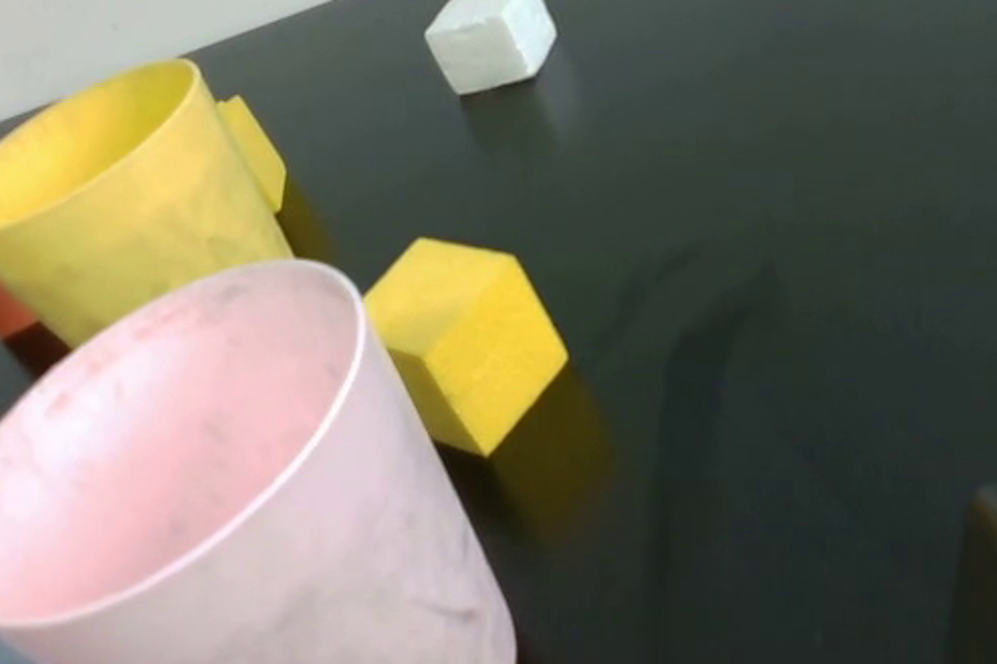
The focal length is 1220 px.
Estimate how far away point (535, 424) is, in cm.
27.4
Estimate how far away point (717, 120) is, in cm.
34.2
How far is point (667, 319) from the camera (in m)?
0.284
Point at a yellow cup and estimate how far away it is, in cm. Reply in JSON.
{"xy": [120, 194], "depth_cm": 31.9}
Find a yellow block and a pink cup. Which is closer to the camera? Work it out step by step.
Yellow block: at (467, 329), depth ≈ 26.5 cm
Pink cup: at (93, 551), depth ≈ 23.3 cm
Compare the depths: 23.3 < 26.5
Answer: pink cup
